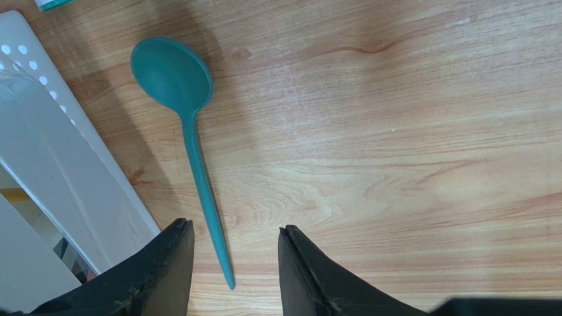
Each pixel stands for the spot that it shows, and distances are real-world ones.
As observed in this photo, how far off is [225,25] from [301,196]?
3.87 inches

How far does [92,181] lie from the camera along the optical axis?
0.187 metres

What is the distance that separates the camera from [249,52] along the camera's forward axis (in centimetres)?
19.9

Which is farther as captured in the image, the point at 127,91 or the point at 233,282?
the point at 233,282

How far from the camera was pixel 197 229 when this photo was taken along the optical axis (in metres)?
0.268

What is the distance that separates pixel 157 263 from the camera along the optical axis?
0.097 m

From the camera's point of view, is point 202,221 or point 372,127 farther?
point 202,221

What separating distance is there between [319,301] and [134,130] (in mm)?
191

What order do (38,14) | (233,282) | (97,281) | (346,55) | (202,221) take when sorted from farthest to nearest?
1. (233,282)
2. (202,221)
3. (38,14)
4. (346,55)
5. (97,281)

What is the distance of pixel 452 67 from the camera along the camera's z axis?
18.2cm

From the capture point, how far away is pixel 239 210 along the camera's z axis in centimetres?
25.0

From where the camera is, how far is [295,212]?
0.240 m

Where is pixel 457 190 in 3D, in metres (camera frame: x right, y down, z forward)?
(0.084, 0.016, 0.209)

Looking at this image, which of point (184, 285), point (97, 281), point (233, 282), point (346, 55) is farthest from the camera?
point (233, 282)

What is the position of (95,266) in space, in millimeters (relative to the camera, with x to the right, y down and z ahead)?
(-82, 48, 174)

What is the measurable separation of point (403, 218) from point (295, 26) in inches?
4.42

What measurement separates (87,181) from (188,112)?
0.204 ft

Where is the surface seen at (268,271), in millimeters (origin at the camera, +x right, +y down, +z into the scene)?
(-8, 74, 270)

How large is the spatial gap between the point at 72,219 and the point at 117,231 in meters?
0.028

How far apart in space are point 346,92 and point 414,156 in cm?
4.5

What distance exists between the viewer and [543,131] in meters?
0.186

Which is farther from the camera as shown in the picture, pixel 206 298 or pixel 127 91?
pixel 206 298

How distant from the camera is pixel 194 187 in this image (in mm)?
250
